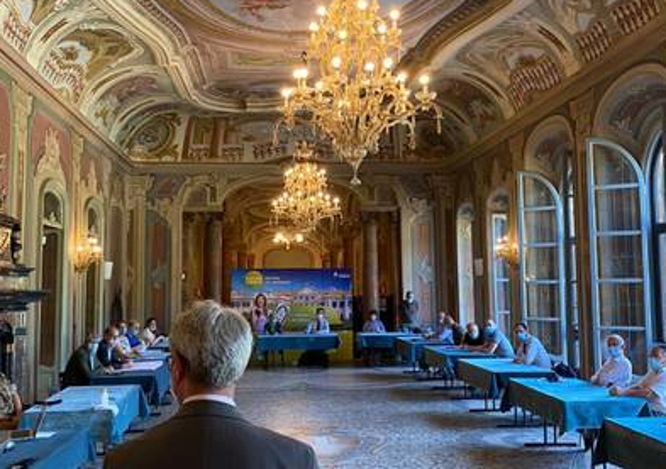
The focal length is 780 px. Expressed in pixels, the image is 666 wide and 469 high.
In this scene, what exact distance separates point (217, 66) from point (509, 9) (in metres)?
5.42

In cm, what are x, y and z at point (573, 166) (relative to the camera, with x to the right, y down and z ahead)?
(352, -100, 1148)

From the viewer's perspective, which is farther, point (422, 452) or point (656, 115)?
point (656, 115)

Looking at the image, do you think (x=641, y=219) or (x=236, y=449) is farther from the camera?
(x=641, y=219)

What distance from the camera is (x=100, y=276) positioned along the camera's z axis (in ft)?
48.0

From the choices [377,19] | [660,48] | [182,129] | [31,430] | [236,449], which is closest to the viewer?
[236,449]

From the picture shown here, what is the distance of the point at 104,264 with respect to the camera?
14837mm

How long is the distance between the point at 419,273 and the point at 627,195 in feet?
29.0

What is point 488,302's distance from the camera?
16.0 m

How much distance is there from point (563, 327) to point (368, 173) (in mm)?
7713

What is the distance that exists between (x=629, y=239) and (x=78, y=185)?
875 cm

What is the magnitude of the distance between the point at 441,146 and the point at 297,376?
261 inches

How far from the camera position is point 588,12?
1012 centimetres

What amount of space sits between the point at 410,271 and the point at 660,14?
36.1ft

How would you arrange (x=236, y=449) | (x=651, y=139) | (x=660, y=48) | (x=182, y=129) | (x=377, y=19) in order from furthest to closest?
(x=182, y=129), (x=651, y=139), (x=660, y=48), (x=377, y=19), (x=236, y=449)

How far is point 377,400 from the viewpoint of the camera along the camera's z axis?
12341 millimetres

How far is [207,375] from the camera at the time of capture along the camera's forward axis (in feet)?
5.58

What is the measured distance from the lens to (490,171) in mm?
15616

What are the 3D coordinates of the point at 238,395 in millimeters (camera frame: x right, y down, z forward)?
(-1551, 2620, 12692)

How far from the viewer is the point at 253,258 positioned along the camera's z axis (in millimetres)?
40601

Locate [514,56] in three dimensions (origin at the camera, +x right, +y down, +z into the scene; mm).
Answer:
(2932, -2884, 12588)

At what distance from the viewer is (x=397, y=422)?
1032 centimetres
